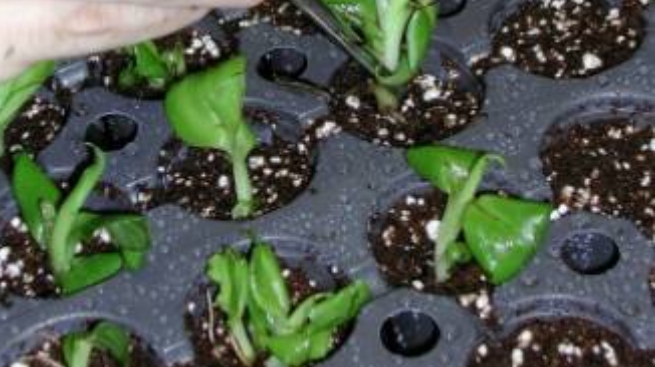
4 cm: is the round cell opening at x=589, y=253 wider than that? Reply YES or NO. NO
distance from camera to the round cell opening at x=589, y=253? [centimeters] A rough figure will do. About 69 cm from the camera.
